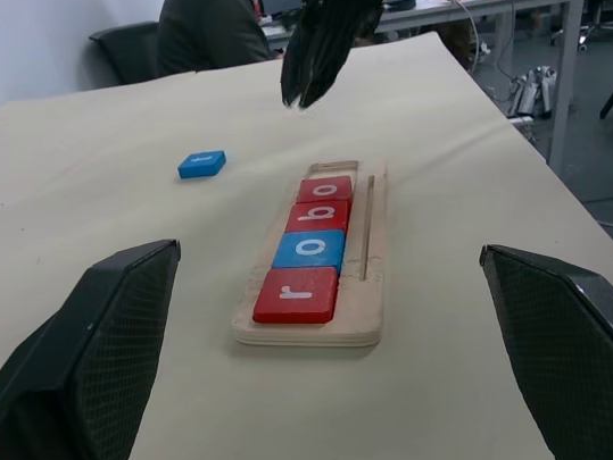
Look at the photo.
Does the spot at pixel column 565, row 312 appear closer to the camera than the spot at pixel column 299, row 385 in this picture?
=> Yep.
